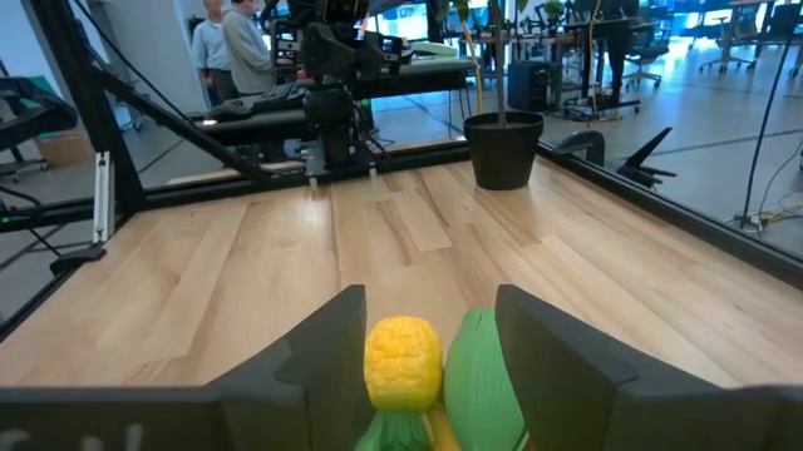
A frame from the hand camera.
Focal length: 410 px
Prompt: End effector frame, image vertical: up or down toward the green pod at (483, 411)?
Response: down

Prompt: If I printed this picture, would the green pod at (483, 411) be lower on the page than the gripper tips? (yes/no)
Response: yes

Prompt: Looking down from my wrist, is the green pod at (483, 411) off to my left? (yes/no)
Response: no

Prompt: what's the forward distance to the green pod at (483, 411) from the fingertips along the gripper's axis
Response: approximately 5.3 centimeters

